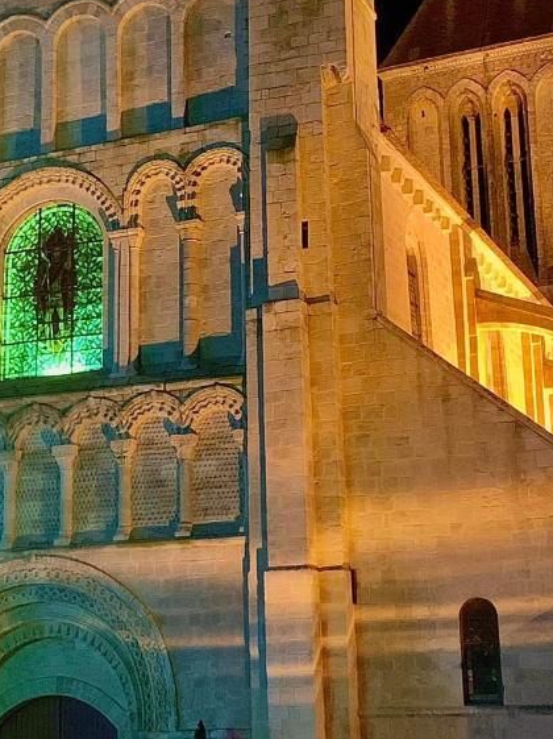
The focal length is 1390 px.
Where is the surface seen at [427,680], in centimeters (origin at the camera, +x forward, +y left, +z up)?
(1654, -176, -364)

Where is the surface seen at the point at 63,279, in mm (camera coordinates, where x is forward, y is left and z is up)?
(19950, 3065, 1290)

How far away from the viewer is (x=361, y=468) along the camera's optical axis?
17.4 meters

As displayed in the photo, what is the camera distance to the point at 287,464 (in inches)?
681

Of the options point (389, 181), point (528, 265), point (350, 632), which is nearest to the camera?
point (350, 632)

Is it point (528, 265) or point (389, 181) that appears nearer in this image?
point (389, 181)

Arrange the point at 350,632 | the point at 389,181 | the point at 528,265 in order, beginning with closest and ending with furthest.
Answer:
the point at 350,632
the point at 389,181
the point at 528,265

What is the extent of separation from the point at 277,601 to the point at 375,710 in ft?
5.63

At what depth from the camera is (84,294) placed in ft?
65.1

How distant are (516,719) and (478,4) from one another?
28582 mm

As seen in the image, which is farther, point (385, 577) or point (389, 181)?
point (389, 181)

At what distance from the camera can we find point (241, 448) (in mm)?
17963

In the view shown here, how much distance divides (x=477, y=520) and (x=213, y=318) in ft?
15.2

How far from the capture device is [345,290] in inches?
706

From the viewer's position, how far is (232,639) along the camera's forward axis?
1748 centimetres

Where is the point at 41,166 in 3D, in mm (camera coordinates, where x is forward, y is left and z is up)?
(20068, 3418, 2949)

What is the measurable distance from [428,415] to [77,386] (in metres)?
4.97

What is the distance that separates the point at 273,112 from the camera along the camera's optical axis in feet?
61.6

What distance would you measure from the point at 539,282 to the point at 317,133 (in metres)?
18.6

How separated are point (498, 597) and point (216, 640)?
3617 mm

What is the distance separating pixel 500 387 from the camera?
23892mm

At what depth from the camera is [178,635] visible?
1777 cm

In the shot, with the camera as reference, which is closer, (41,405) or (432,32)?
(41,405)
